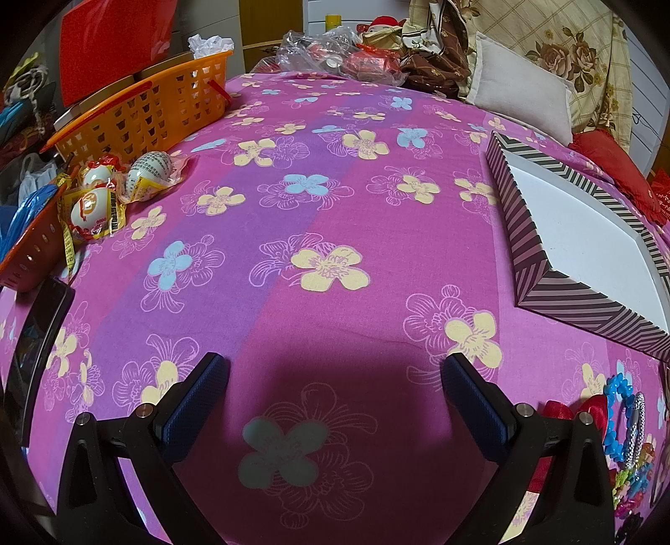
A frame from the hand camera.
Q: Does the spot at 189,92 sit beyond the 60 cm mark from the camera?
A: No.
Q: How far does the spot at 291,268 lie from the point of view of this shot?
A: 14.6 cm.
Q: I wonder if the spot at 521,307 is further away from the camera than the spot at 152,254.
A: No.
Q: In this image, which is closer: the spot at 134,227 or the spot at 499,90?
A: The spot at 134,227.
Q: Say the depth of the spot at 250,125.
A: 29.9 cm.
